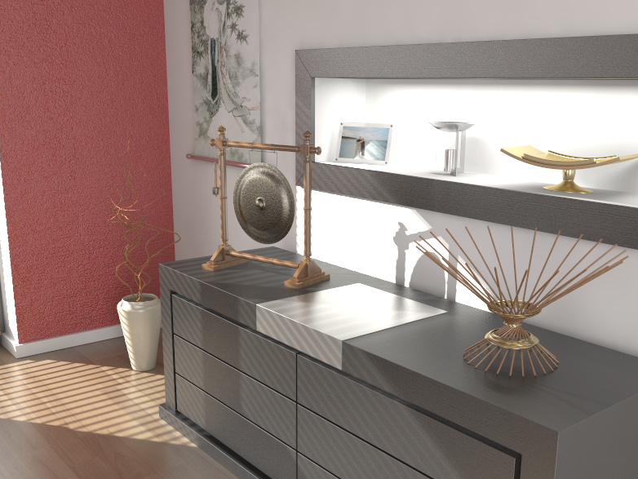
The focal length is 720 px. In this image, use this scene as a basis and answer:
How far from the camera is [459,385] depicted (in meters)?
1.56

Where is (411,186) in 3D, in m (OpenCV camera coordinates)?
(0.30, -0.17, 2.34)

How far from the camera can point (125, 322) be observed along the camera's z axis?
3.16 m

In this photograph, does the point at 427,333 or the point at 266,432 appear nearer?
the point at 427,333

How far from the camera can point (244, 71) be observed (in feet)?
10.00

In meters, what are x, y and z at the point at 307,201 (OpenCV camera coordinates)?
(-0.04, -0.12, 2.34)

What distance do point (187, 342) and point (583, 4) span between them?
5.42 ft

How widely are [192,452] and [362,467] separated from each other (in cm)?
88

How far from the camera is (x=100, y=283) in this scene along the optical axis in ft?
11.8

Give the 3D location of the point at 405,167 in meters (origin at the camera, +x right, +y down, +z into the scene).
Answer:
(0.31, -0.26, 2.60)

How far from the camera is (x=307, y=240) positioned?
2367 millimetres

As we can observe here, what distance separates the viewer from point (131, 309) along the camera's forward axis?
3.13 metres

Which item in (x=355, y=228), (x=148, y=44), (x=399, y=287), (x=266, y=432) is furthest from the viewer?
(x=148, y=44)

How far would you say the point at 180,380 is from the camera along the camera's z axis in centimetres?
264

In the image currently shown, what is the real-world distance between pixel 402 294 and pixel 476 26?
83cm

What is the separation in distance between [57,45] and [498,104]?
203 cm

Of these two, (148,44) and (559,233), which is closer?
(559,233)

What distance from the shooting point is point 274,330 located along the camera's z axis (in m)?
2.09

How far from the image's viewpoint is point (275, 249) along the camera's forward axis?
2897 mm

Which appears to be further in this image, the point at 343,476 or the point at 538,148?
the point at 538,148

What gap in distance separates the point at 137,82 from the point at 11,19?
1.97ft

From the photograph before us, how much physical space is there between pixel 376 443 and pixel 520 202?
0.78 metres

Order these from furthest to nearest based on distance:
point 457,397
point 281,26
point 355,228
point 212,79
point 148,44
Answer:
1. point 148,44
2. point 212,79
3. point 281,26
4. point 355,228
5. point 457,397
